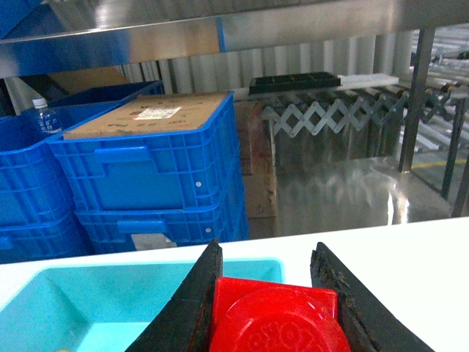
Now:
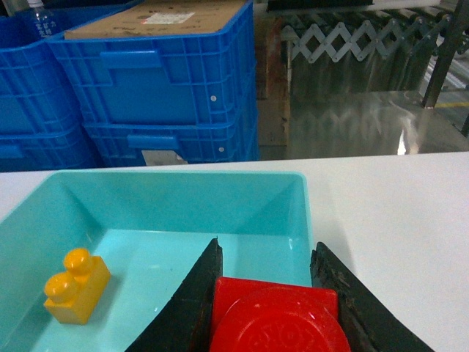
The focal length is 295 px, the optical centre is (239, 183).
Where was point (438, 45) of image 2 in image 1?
[404, 116]
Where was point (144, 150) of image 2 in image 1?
[134, 234]
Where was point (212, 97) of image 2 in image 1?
[197, 183]
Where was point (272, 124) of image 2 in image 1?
[259, 197]
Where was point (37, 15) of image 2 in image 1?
[41, 114]
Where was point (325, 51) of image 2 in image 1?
[303, 126]
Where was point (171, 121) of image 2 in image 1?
[159, 206]
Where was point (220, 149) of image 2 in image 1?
[207, 230]
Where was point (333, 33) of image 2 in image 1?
[309, 111]
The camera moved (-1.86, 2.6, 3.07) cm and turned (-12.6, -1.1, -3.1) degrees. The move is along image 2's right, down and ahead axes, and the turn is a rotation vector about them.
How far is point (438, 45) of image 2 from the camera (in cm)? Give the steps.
Match in image 1: (404, 116)
Lens distortion: small
Corrected for the turn = (404, 116) rotated by (12.6, 1.1, 3.1) degrees = (430, 52)
Parallax in x = 430 - 438 = -8 px, too small to triangulate
Estimated depth ≈ 127.0 cm
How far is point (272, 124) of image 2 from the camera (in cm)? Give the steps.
Match in image 1: (259, 197)
Lens distortion: small
Corrected for the turn = (259, 197) rotated by (12.6, 1.1, 3.1) degrees = (266, 133)
Parallax in y = 133 - 124 = 9 px, too small to triangulate
Estimated depth ≈ 100.1 cm
